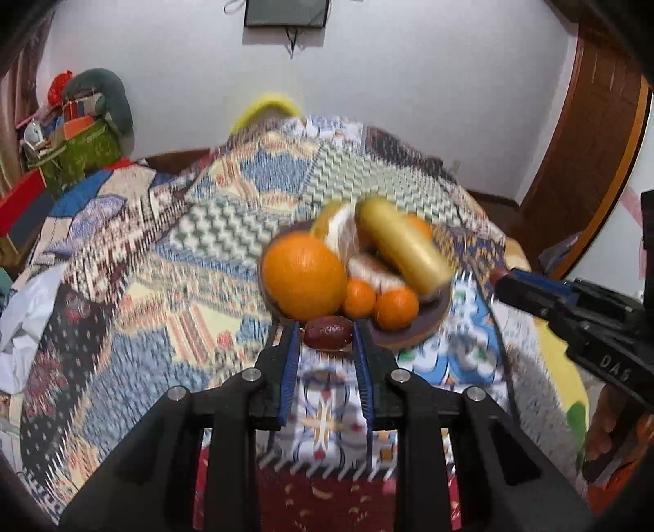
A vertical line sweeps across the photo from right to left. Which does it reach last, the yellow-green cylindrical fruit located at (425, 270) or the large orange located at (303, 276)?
The large orange
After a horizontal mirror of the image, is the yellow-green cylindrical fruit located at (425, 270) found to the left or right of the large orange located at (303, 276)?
Left
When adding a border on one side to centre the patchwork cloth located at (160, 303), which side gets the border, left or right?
Left
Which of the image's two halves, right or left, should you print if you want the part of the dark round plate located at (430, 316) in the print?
Right
